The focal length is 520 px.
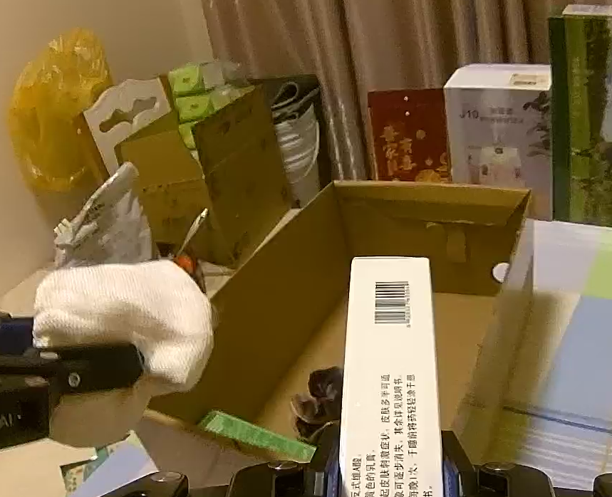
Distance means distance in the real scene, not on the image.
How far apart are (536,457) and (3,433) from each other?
0.364m

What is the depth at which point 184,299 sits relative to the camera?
23.4 centimetres

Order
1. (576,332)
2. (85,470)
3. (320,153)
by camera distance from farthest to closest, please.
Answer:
(320,153)
(85,470)
(576,332)

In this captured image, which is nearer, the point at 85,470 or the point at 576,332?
the point at 576,332

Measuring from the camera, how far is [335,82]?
170.5cm

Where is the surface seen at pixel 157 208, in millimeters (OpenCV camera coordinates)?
(-380, -106, 1330)

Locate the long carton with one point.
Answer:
(390, 393)

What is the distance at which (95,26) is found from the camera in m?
1.651

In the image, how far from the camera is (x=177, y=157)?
1.249 metres

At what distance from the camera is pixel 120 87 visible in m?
1.509

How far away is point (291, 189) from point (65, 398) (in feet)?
5.121

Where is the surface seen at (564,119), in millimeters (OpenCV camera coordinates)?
(297, -161, 563)

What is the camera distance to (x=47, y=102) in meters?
1.379

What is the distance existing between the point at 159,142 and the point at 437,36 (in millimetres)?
869

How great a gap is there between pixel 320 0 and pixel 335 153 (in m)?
0.535

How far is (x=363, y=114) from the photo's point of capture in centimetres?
175.8

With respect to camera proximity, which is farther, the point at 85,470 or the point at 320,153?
the point at 320,153

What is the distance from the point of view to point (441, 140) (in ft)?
2.247
